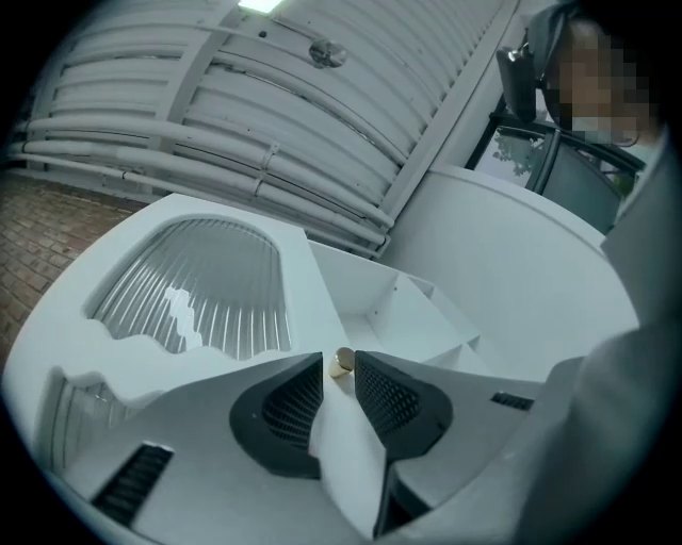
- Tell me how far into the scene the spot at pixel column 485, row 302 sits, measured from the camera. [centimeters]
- The camera is 74.3 centimetres from the spot at pixel column 485, row 302.
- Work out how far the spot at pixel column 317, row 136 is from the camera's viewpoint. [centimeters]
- The depth is 98.4 centimetres.
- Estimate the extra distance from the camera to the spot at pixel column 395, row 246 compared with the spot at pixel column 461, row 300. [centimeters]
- Roughly 53.6 centimetres farther from the camera.
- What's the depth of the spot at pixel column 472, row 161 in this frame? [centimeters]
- Somewhere near 110.4 centimetres.
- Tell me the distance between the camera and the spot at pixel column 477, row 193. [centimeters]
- 85.1 centimetres.
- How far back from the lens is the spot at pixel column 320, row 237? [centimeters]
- It's about 109.3 centimetres away.
